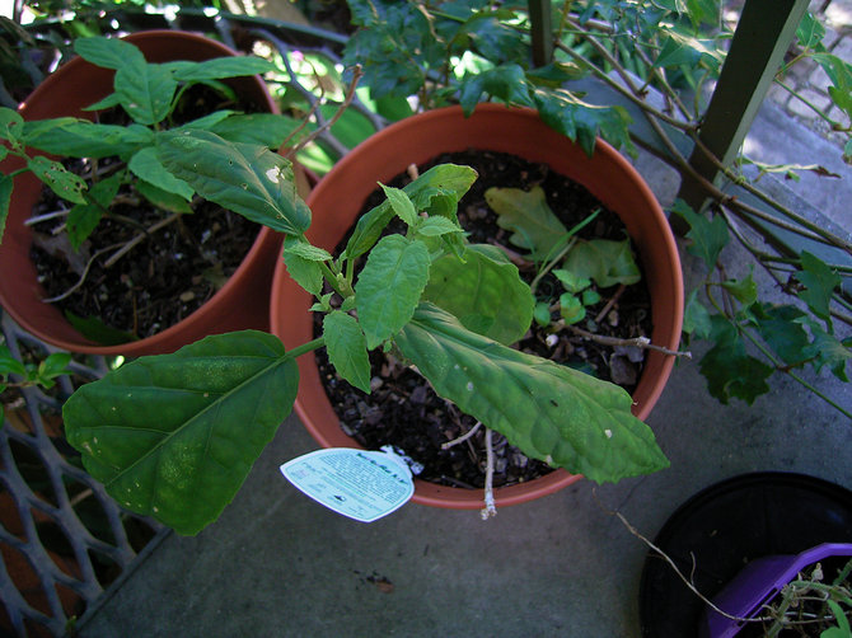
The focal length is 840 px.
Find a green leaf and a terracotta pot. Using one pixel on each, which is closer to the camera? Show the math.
Green leaf: at (532, 400), depth ≈ 40.1 cm
Terracotta pot: at (500, 139), depth ≈ 58.1 cm
Depths: 40.1 < 58.1
Closer to the camera: green leaf
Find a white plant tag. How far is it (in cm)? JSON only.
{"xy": [352, 481], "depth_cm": 49.3}
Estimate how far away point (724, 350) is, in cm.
56.0
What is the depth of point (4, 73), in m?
0.636
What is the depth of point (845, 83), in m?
0.467
